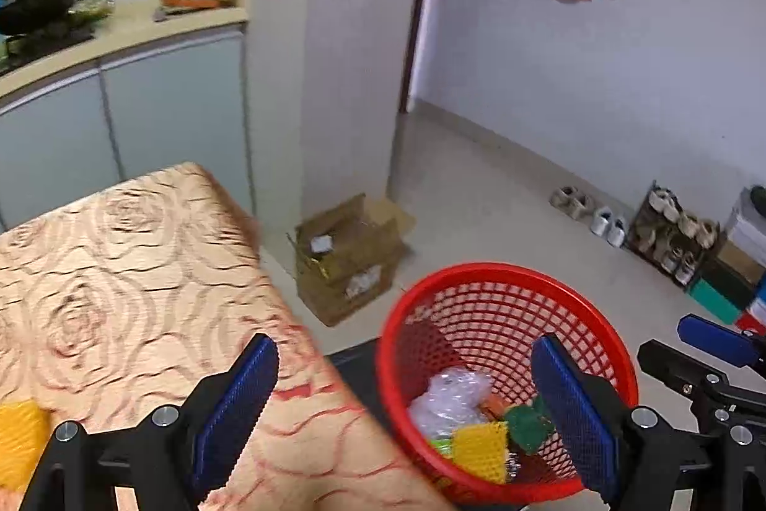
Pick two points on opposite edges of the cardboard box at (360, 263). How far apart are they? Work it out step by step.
Actual span ~ 30.1 cm
Edge pixels: (326, 211), (381, 295)
Span in the image = sqrt((381 - 326)**2 + (295 - 211)**2) = 100 px
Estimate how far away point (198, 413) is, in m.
0.072
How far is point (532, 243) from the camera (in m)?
1.474
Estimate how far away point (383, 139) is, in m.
1.041
